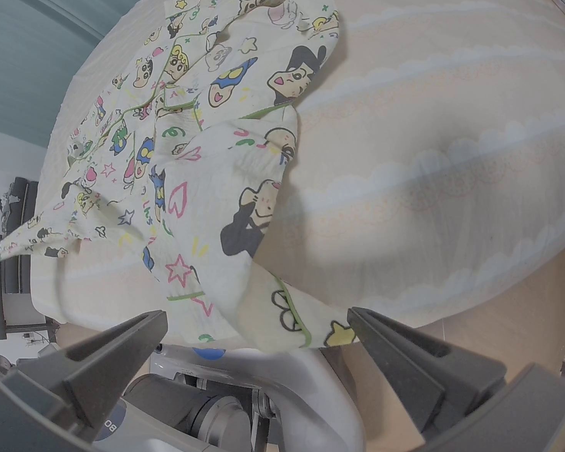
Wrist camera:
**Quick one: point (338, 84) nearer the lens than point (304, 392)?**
yes

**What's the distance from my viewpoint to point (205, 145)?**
roughly 12.3cm

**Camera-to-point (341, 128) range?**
roughly 13.1cm

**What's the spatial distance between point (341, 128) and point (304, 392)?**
roughly 39.9cm

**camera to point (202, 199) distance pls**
roughly 10.3cm

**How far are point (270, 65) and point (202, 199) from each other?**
roughly 12.1cm

